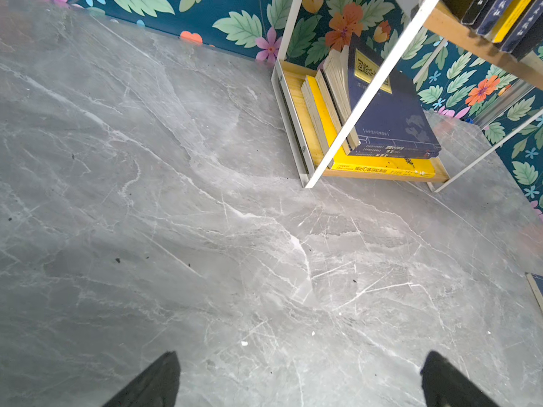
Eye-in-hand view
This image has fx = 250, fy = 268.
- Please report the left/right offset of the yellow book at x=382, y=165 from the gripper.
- right: 11.7 centimeters
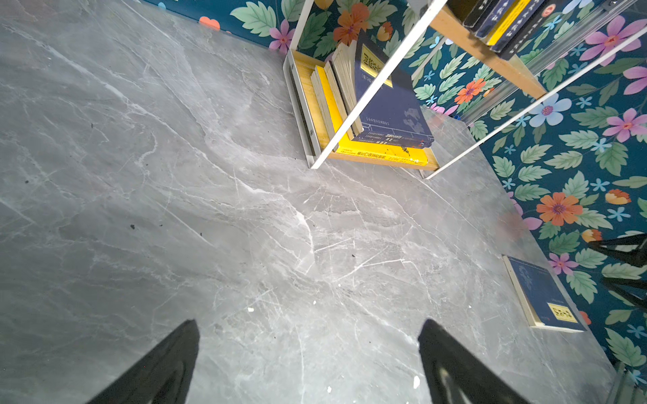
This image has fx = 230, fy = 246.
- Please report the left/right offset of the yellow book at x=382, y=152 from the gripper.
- right: 11.8 centimeters
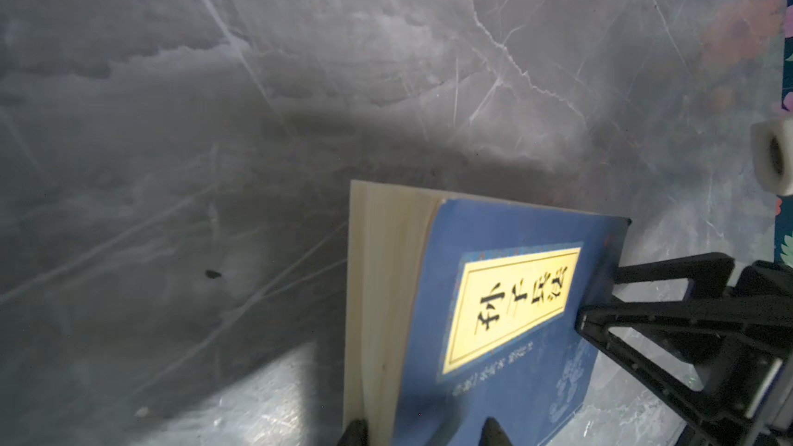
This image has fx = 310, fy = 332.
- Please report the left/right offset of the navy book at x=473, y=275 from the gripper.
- right: 1.4 centimeters
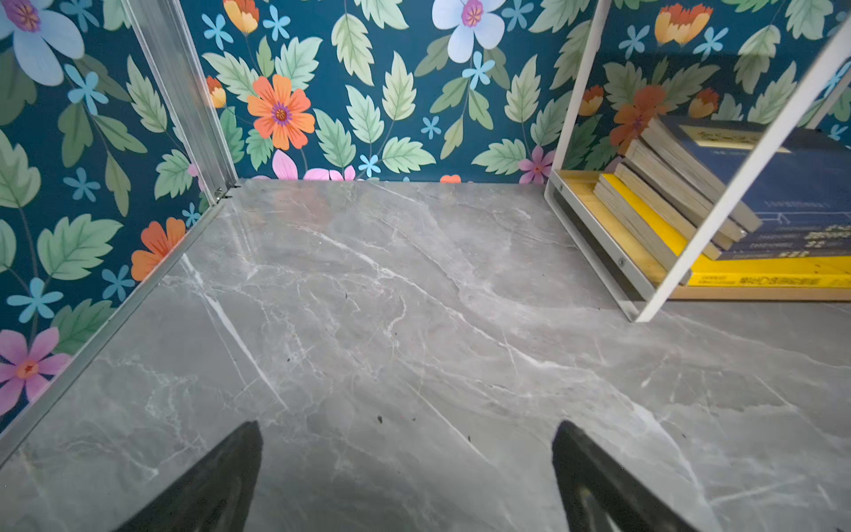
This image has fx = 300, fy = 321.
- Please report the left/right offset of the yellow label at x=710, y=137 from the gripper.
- right: 26.5 centimeters
